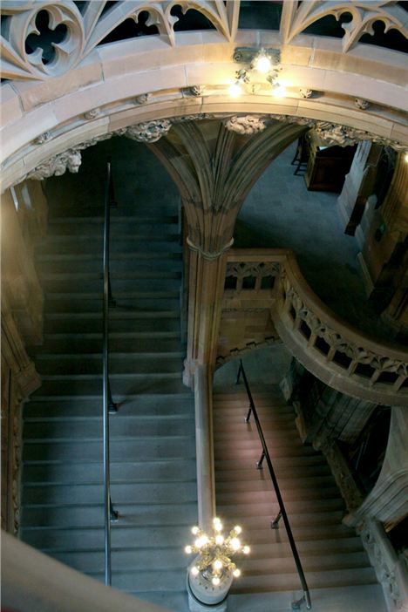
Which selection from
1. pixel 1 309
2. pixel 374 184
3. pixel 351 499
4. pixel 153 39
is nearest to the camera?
pixel 153 39

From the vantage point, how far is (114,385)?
7.50 meters

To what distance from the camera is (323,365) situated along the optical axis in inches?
267

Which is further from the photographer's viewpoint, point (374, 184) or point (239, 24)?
point (374, 184)

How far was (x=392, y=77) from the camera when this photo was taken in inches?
130

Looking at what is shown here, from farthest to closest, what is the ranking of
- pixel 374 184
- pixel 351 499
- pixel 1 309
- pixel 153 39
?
pixel 351 499
pixel 374 184
pixel 1 309
pixel 153 39

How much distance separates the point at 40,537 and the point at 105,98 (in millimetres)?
5299

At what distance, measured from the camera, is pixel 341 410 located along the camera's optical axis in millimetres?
9000

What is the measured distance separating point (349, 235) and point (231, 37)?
508cm

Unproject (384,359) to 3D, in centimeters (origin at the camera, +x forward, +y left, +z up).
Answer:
(627, -197, -59)

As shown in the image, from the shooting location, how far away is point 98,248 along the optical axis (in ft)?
25.7

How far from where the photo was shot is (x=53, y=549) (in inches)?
258

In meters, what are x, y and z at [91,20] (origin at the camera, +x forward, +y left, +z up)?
(2.77, 0.54, 1.38)

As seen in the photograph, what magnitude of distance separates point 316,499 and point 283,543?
1.19 meters

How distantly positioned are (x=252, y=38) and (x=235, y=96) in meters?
0.43

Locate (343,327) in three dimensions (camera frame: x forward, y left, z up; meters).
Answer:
(6.20, -1.51, -0.23)

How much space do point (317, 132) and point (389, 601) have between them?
250 inches

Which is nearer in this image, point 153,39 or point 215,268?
point 153,39

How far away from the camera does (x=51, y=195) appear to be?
816 centimetres

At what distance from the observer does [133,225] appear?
8.09 m

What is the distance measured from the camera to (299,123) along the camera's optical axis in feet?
12.8

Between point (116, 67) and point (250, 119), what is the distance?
118cm

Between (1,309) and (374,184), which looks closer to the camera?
(1,309)
